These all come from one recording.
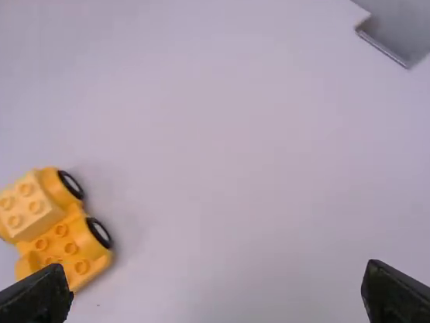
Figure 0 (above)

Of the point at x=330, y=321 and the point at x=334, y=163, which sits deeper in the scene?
point at x=334, y=163
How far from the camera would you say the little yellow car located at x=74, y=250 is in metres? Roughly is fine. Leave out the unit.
0.21
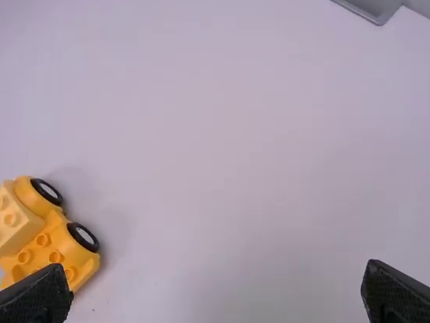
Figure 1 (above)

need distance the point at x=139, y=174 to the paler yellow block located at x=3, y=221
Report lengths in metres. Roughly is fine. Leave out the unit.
0.09
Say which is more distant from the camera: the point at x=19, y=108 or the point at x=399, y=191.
point at x=19, y=108
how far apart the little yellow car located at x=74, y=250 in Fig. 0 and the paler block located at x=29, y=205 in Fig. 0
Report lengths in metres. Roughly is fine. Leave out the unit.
0.04
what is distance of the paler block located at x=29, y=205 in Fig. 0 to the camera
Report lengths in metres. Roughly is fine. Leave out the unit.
0.20
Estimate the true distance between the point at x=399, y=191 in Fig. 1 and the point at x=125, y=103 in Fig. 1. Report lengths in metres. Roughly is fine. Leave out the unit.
0.22
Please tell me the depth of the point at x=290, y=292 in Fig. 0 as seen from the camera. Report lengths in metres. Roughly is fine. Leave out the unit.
0.21
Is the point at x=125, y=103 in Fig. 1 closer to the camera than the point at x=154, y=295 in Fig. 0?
No.
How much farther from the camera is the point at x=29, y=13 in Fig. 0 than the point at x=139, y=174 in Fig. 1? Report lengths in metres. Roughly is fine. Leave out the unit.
0.10
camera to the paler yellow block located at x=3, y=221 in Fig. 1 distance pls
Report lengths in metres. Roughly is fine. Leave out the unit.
0.19
